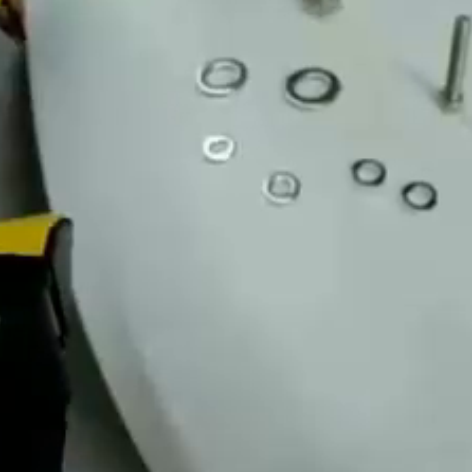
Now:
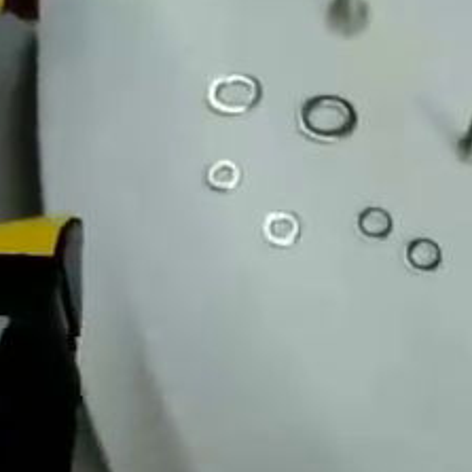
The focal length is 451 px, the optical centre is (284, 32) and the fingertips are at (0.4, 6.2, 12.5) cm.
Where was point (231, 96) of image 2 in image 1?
[218, 79]
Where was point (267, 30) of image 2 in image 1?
[246, 19]
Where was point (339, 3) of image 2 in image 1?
out of view
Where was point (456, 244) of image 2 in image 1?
[449, 185]
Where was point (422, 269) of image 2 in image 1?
[419, 209]
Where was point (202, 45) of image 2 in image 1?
[185, 36]
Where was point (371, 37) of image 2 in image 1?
[345, 16]
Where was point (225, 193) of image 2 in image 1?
[220, 164]
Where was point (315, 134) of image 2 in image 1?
[302, 103]
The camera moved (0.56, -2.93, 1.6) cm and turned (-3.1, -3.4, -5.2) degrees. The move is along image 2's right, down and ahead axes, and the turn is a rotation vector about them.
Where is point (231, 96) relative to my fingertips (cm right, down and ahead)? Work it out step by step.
Same point in image 1: (218, 79)
Lens distortion: small
Corrected for the turn = (218, 79) rotated by (3.1, 3.4, 5.2) degrees = (242, 49)
Disparity in y = 49 - 96 = -47 px
Pixels from centre = 49 - 32 = 17 px
Depth = (focal length * move down - pixels from centre * move ahead) / disparity = (451 * (-2.93) - 17 * 1.6) / (-47) = (-1321.43 - 27.2) / (-47) = -1348.63 / (-47) = 28.7 cm
Right of the camera = (x - centre x) * depth / focal length = (231 - 284) * 28.7 / 451 = -3.4 cm
Down from the camera = (y - centre y) * depth / focal length = (96 - 32) * 28.7 / 451 = 4.1 cm
From the fingertips = (right, down, depth) - fingertips = (-3.4, 4.1, 28.7) - (0.4, 6.2, 12.5) = (-3.8, -2.1, 16.2) cm
Is that point where the fingertips would close? no
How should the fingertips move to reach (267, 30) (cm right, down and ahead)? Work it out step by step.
Same point in image 1: (246, 19)
Lens distortion: small
Corrected for the turn = (246, 19) rotated by (3.1, 3.4, 5.2) degrees = (275, -8)
Disparity in y = -8 - 30 = -38 px
Pixels from centre = -8 - 32 = -40 px
Depth = (focal length * move down - pixels from centre * move ahead) / disparity = (451 * (-2.93) - (-40) * 1.6) / (-38) = (-1321.43 - (-64)) / (-38) = -1257.43 / (-38) = 33.1 cm
Right of the camera = (x - centre x) * depth / focal length = (267 - 284) * 33.1 / 451 = -1.2 cm
Down from the camera = (y - centre y) * depth / focal length = (30 - 32) * 33.1 / 451 = -0.1 cm
From the fingertips = (right, down, depth) - fingertips = (-1.2, -0.1, 33.1) - (0.4, 6.2, 12.5) = (-1.6, -6.3, 20.6) cm
Is that point where the fingertips would close? no
